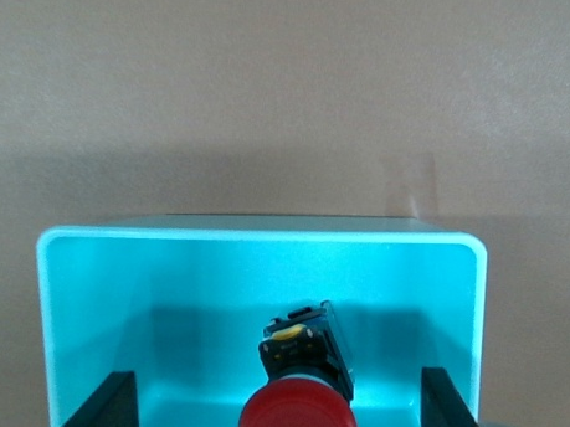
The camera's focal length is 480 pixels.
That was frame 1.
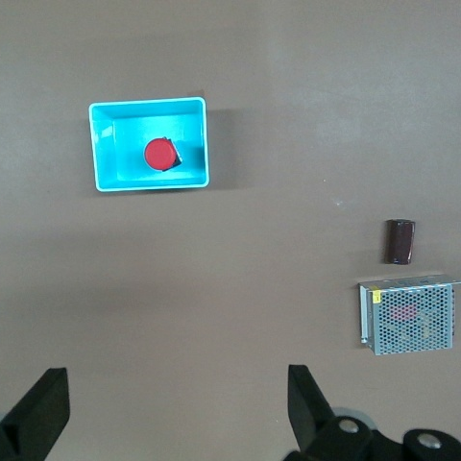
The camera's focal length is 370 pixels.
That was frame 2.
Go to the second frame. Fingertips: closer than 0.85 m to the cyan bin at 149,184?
yes
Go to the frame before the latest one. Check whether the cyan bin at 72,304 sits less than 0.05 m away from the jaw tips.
no
